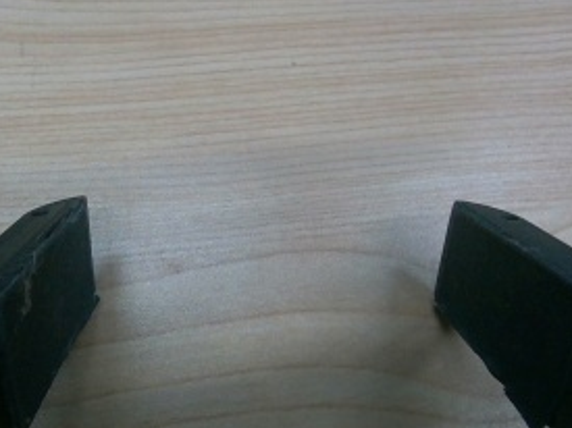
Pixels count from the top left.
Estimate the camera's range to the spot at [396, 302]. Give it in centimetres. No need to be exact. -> 11 cm.
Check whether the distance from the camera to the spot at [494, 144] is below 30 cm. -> Yes.
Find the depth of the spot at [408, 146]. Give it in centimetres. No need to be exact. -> 13 cm.
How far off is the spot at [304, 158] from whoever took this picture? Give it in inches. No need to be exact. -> 5 in.
